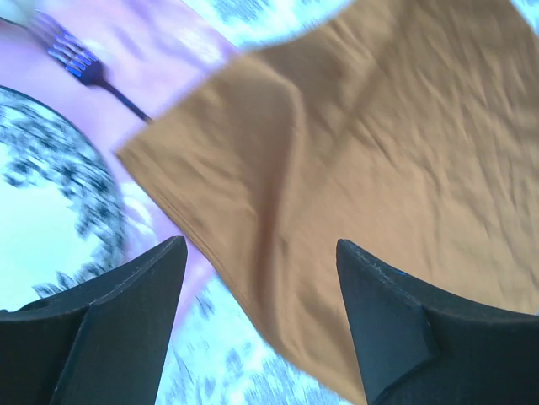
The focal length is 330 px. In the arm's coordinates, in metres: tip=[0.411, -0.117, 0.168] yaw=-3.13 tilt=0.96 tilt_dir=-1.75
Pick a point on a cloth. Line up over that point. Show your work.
Cloth: at (381, 131)
Going straight down, the gripper lands at: (219, 236)
Offset right in the image ≈ 0.167 m
Offset up in the image ≈ 0.107 m
Image right, in the arm's axes = (cos(yaw), sin(yaw)) = (cos(-3.13), sin(-3.13)) = (-1.000, -0.012)
Image up, in the arm's axes = (-sin(yaw), cos(yaw)) = (0.012, -1.000)
Move = offset right × image right + offset up × image up = 0.167 × (-1.000, -0.012) + 0.107 × (0.012, -1.000) = (-0.166, -0.109) m
New position = tip + move = (0.411, -0.117) + (-0.166, -0.109) = (0.245, -0.226) m
Distance to move = √((-0.166)² + (-0.109)²) = 0.199 m
Already lined up (within 0.02 m)? 0.199 ≥ 0.02, so no
